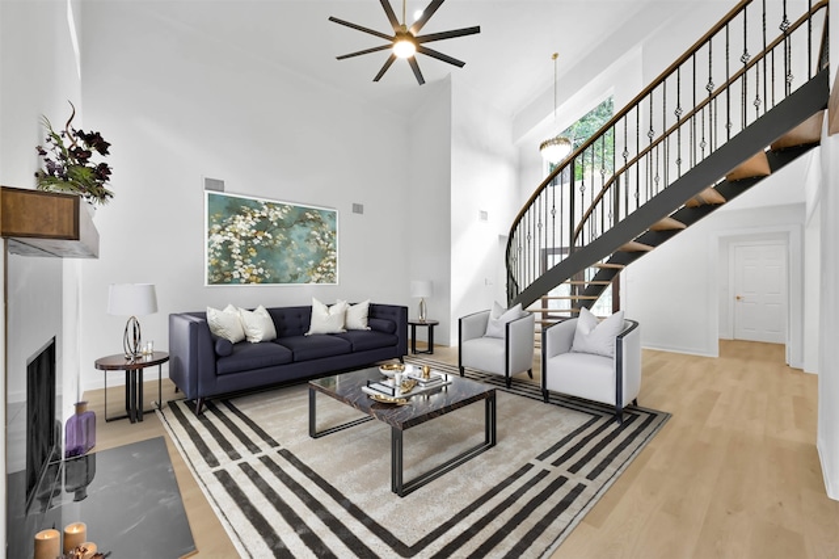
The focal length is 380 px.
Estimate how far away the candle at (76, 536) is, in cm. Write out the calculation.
Edges: (72, 523), (72, 551)
Actual size ≈ 11.0 cm
Apparent size = 551 - 523 = 28 px
Depth = focal length · actual size / apparent size = 380 · 11.0 / 28 = 149.3 cm
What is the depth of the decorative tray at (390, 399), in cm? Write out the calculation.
Edges: (368, 397), (407, 402)
Actual size ≈ 24.9 cm
Apparent size = √((407 - 368)² + (402 - 397)²) = 39 px
Depth = focal length · actual size / apparent size = 380 · 24.9 / 39 = 242.6 cm
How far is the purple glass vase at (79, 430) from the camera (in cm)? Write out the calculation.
Edges: (79, 402), (79, 456)
Actual size ≈ 35.7 cm
Apparent size = 456 - 402 = 54 px
Depth = focal length · actual size / apparent size = 380 · 35.7 / 54 = 251.2 cm
